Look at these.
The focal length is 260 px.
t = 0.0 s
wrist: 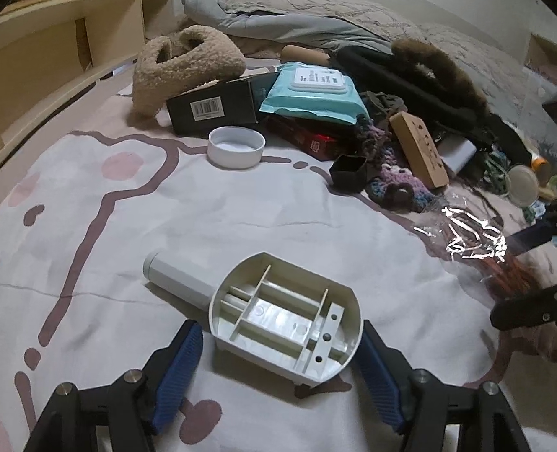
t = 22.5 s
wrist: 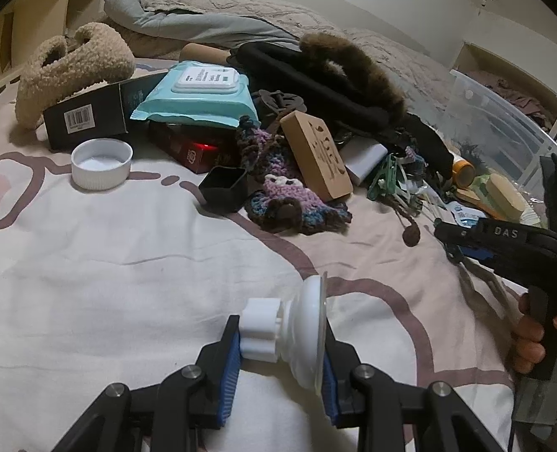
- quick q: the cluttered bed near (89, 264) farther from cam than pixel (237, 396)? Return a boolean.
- True
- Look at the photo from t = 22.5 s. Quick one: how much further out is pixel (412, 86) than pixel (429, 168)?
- 50.8cm.
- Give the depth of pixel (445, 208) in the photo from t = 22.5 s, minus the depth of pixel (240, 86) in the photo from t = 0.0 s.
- 8.5cm.
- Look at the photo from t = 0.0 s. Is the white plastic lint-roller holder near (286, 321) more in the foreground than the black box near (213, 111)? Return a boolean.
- True
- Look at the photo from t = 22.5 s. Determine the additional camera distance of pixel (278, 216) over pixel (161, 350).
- 7.5cm.
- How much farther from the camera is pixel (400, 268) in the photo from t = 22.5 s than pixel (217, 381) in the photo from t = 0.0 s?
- 7.4cm.
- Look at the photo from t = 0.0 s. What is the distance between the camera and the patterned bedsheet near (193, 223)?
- 15.5cm.
